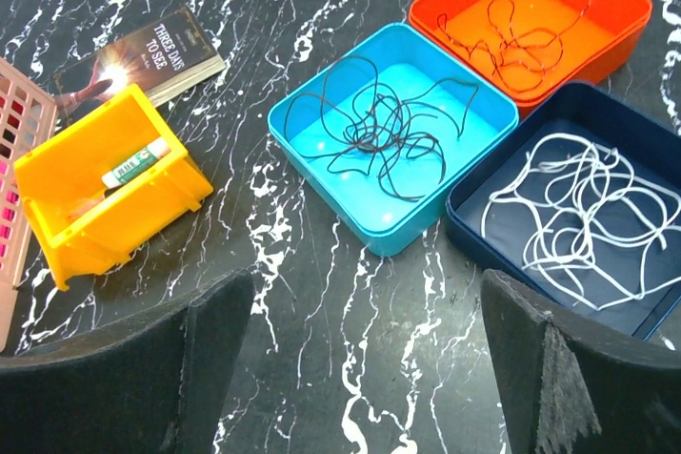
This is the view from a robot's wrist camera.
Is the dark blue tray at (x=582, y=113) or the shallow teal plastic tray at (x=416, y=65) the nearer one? The dark blue tray.
